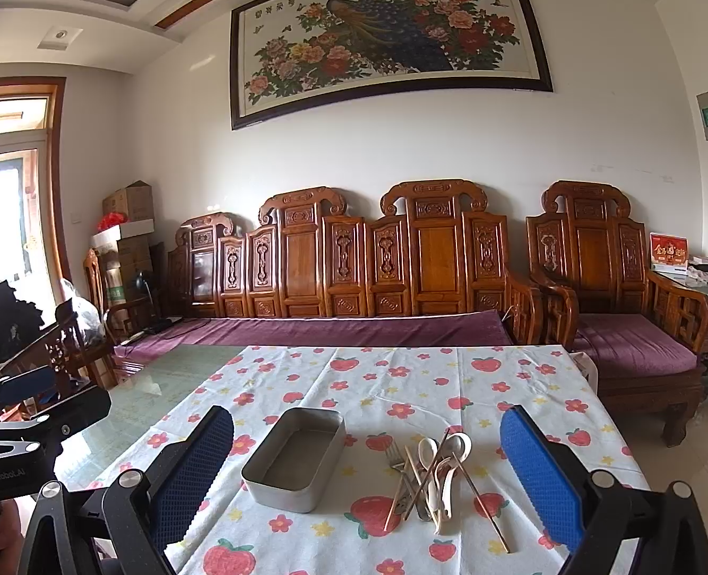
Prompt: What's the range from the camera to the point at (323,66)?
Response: About 1.525 m.

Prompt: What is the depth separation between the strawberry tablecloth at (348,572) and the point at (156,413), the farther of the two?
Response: About 0.399 m.

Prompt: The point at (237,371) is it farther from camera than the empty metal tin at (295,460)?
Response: Yes.

